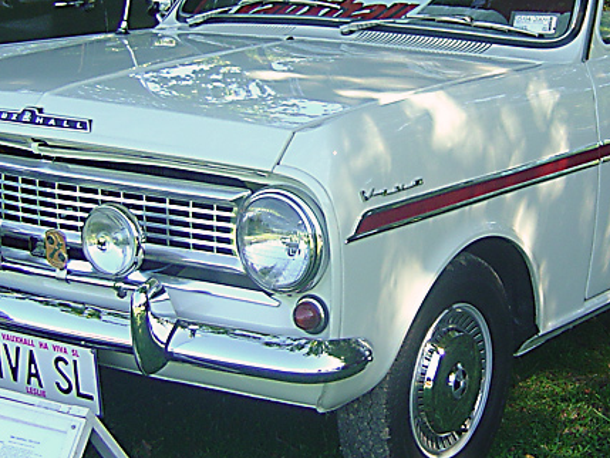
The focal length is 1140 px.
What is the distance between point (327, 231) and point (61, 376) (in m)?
0.88

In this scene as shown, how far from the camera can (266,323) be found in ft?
9.60

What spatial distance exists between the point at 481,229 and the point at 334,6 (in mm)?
1325

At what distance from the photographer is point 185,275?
10.0 ft

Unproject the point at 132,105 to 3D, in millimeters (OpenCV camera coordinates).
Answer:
(-459, -329, 3061)

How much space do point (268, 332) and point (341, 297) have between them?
224 millimetres

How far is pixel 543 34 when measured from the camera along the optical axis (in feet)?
12.6

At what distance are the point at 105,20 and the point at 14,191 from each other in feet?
10.8

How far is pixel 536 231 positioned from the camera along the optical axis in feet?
11.5

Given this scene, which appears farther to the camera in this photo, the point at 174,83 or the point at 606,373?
the point at 606,373

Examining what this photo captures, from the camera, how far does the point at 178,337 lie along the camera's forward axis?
2.96 m

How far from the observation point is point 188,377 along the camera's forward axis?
120 inches

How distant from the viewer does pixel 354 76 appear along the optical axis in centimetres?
341

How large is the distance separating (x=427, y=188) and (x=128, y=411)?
1.60m

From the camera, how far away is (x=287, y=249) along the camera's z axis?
2.84 m

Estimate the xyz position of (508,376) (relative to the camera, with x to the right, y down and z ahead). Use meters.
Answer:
(0.65, 0.47, 3.63)

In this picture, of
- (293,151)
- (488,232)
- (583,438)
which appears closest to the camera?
(293,151)

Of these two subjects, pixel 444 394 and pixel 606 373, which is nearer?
pixel 444 394

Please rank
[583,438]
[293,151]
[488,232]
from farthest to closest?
[583,438]
[488,232]
[293,151]

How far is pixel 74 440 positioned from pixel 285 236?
73cm

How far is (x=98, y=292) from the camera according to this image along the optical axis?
313cm

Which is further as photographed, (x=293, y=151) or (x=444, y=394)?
(x=444, y=394)

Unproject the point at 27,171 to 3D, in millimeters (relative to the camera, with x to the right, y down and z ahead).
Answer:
(-772, -162, 3221)
